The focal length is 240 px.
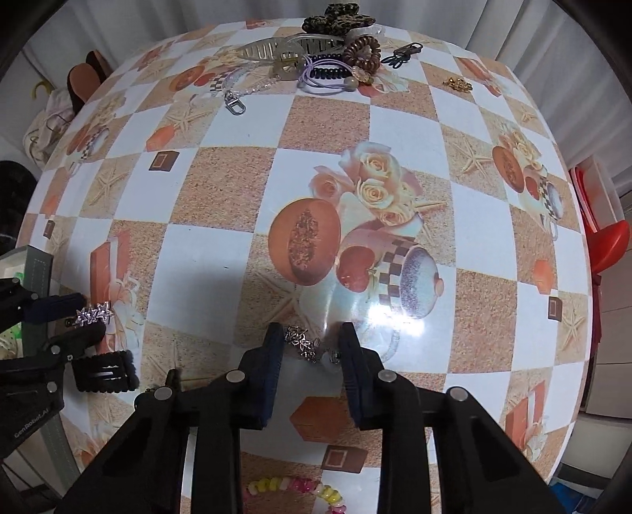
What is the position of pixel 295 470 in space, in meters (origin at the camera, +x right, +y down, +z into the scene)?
(-0.008, 0.120, 0.109)

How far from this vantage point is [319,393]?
4.74 inches

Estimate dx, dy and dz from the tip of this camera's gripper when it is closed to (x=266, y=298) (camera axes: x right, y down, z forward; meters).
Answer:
(-0.025, -0.021, 0.003)

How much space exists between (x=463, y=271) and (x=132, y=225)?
9.15 inches

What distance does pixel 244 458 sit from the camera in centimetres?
11.0

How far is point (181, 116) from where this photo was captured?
16.7cm

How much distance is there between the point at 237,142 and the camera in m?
0.156

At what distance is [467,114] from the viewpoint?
16.7 centimetres

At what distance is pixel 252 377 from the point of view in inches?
3.14

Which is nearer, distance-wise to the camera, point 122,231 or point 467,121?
point 122,231

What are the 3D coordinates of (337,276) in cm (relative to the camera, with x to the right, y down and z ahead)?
(1.5, 0.3, 13.4)

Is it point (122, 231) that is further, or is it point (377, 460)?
point (122, 231)

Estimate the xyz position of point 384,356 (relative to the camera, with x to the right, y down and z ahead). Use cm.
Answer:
(4.1, 4.8, 12.4)

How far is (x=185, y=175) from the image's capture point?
15.1 cm

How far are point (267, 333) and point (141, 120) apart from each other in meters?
0.247

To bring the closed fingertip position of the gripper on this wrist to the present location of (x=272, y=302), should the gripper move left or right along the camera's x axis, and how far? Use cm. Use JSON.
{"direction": "left", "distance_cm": 2.1}

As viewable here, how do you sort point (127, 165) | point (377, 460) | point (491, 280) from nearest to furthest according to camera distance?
point (377, 460)
point (491, 280)
point (127, 165)

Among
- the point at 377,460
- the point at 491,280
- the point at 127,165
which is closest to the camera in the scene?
the point at 377,460

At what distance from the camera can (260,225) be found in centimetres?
14.1

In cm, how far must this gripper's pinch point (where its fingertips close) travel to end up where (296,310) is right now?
1.7

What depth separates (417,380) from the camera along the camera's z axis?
0.120 meters

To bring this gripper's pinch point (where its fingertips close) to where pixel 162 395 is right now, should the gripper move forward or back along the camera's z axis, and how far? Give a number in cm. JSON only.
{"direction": "back", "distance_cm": 6.6}

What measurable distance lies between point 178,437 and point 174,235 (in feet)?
0.406

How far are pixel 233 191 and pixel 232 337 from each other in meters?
0.091

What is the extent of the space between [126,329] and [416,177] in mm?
225

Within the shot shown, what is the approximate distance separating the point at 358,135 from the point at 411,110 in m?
0.067
